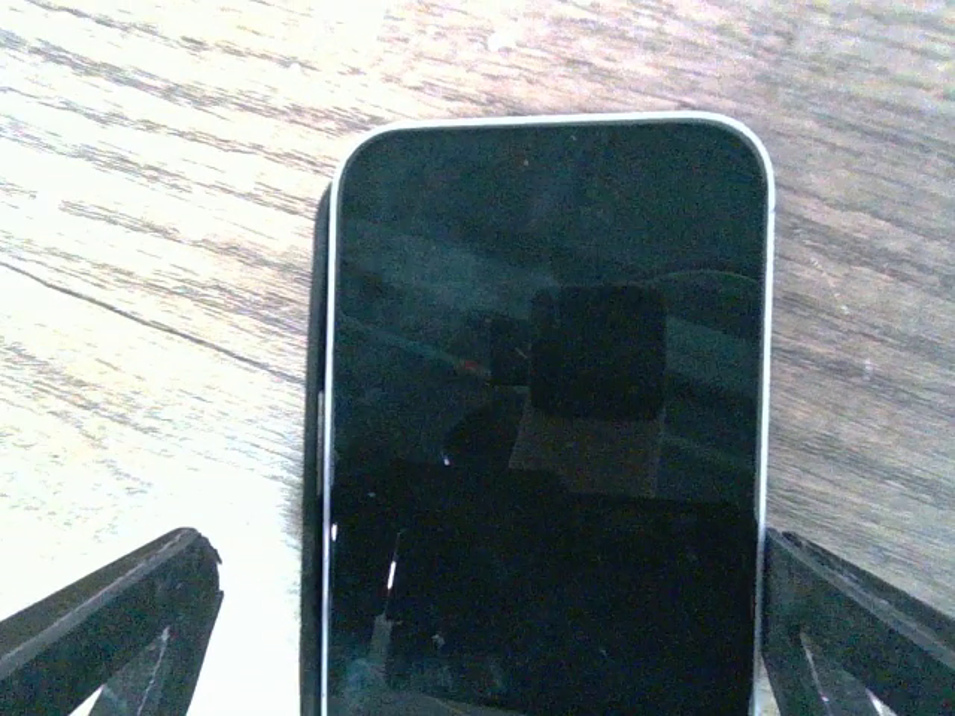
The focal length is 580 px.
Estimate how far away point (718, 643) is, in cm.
9.2
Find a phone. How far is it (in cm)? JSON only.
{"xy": [539, 387], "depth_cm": 9.6}
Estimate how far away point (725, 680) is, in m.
0.09
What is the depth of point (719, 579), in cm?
9.3
